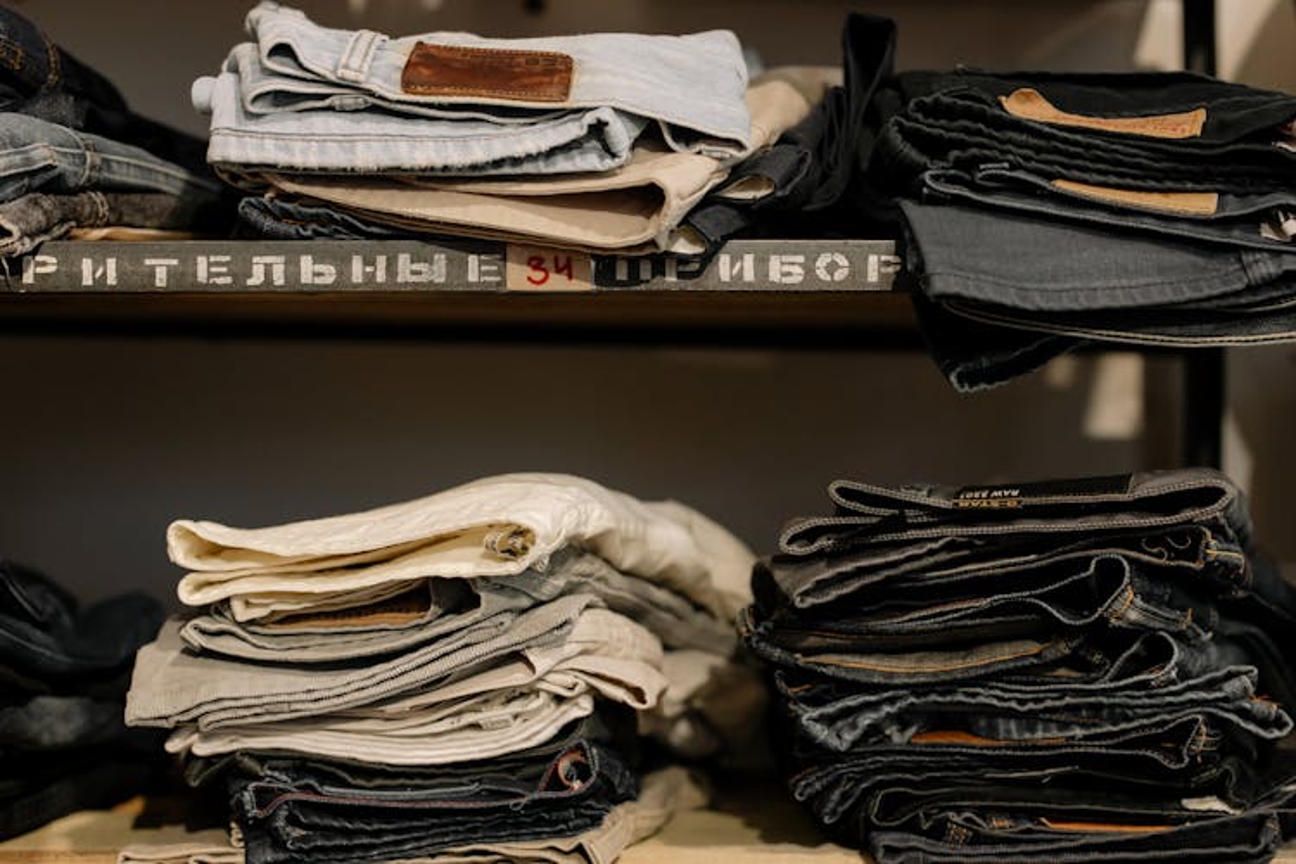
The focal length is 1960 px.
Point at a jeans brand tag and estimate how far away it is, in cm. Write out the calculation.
Position in the image: (1122, 125)
Edge pixels: (999, 101), (1201, 128)
Span in pixels = √((1201 − 999)² + (128 − 101)²) = 204 px
True span ≈ 9.7 cm
Depth = focal length × true span / span in pixels = 1960 × 9.7 / 204 = 93.2 cm
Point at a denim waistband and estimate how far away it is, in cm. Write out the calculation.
Position in the image: (1022, 510)
Edge pixels: (783, 531), (1243, 500)
Span in pixels = √((1243 − 783)² + (531 − 500)²) = 461 px
True span ≈ 21.6 cm
Depth = focal length × true span / span in pixels = 1960 × 21.6 / 461 = 91.8 cm
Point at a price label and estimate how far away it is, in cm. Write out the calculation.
Position in the image: (548, 270)
Edge pixels: (505, 266), (593, 273)
Span in pixels = √((593 − 505)² + (273 − 266)²) = 88 px
True span ≈ 4.2 cm
Depth = focal length × true span / span in pixels = 1960 × 4.2 / 88 = 93.5 cm
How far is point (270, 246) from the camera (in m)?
0.926
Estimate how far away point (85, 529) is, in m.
1.273
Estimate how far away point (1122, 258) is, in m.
0.907
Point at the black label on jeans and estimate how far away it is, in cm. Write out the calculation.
Position in the image: (1037, 491)
Edge pixels: (954, 500), (1129, 482)
Span in pixels = √((1129 − 954)² + (500 − 482)²) = 176 px
True span ≈ 8.2 cm
Depth = focal length × true span / span in pixels = 1960 × 8.2 / 176 = 91.3 cm
